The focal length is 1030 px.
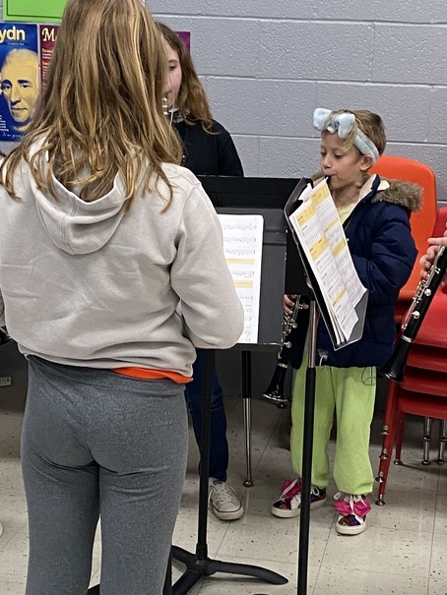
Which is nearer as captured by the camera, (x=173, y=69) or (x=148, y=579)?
(x=148, y=579)

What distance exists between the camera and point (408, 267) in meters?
2.67

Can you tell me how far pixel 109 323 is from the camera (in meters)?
1.48

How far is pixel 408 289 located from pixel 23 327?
1870 mm

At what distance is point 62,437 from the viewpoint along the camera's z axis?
1.52 meters

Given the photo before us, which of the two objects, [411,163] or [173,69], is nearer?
[173,69]

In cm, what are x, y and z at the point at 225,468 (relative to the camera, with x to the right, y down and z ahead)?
(1, 50, 297)

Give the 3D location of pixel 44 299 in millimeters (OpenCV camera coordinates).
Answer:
(-259, 3, 1485)

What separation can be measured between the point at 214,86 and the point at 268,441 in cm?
122

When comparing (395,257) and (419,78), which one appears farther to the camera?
(419,78)

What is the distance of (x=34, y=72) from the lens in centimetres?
364

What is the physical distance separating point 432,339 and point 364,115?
2.25 feet

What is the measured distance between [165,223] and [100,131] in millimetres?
153

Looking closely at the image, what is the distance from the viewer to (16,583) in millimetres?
2470

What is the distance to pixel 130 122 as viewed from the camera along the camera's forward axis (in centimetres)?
144

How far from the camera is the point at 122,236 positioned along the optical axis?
4.69 feet

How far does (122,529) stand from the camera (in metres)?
1.55

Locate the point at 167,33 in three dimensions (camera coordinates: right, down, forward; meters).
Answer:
(-0.14, -0.68, 2.71)

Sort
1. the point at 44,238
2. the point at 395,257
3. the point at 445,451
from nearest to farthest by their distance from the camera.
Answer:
the point at 44,238 < the point at 395,257 < the point at 445,451

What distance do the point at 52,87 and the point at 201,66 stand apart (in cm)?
215

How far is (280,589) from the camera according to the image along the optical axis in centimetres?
250

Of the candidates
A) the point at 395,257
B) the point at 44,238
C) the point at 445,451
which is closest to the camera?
the point at 44,238

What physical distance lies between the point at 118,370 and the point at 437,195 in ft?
7.23
